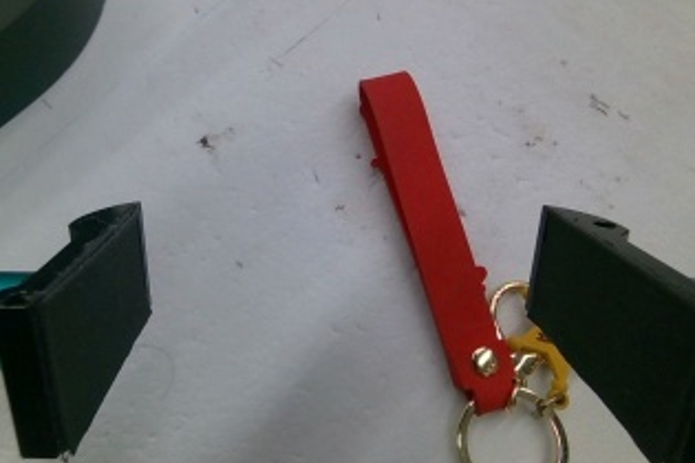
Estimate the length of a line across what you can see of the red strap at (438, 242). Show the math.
Physical size ≈ 10.6 cm
Edges: (379, 79), (499, 408)
Size in pixels = √((499 − 379)² + (408 − 79)²) = 350 px
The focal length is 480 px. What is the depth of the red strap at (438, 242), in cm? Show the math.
Distance from the camera = focal length × physical size / size in pixels = 480 × 10.6 / 350 = 14.5 cm
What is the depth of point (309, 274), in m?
0.149
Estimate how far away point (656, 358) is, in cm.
6.8
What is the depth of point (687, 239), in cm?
16.1
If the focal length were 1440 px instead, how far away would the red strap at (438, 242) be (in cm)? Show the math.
Distance from the camera = focal length × physical size / size in pixels = 1440 × 10.6 / 350 = 43.6 cm
